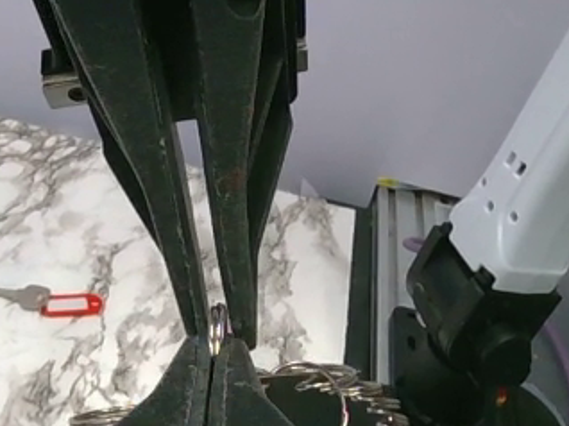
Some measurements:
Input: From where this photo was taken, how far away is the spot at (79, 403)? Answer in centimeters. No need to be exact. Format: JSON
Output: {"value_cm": 45}
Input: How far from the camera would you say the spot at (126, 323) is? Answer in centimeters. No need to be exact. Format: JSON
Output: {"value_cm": 52}
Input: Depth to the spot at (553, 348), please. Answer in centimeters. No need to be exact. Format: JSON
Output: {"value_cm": 62}
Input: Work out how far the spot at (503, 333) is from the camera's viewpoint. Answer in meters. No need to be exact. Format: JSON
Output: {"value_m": 0.42}
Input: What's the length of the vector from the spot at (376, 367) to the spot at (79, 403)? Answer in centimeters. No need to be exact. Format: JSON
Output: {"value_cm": 23}
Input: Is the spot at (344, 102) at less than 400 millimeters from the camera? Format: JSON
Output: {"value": false}
